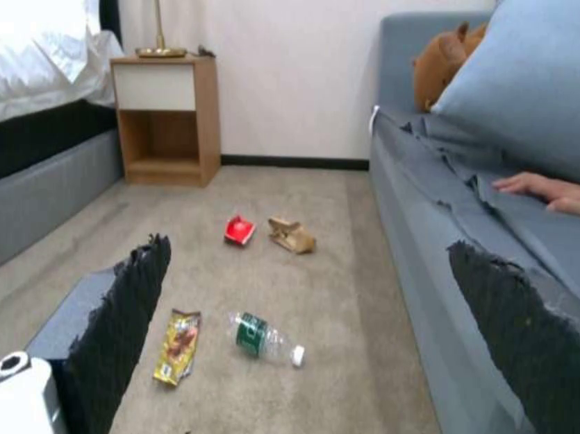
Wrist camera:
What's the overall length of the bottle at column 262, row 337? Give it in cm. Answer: ~21.2 centimeters
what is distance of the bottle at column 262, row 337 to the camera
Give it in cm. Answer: ~73.7 centimeters
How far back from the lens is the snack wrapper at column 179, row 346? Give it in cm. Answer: ~78.0 centimeters
